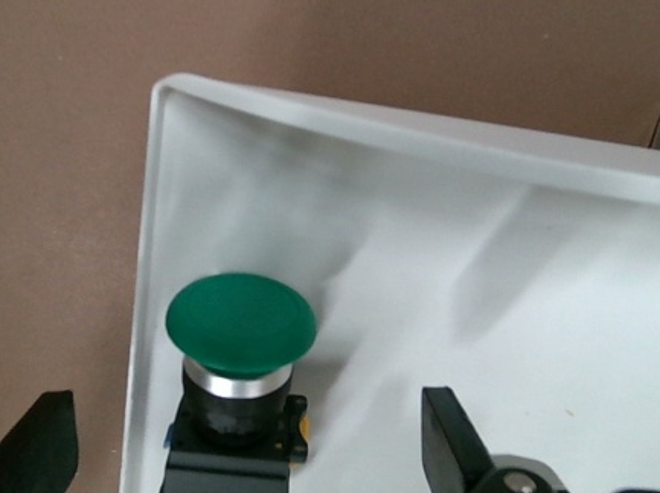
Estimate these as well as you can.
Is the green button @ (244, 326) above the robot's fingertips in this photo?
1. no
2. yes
2
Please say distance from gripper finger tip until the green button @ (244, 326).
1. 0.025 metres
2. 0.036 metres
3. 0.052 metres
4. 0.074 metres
1
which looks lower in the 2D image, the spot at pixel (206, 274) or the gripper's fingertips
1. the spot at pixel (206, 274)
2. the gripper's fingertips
2
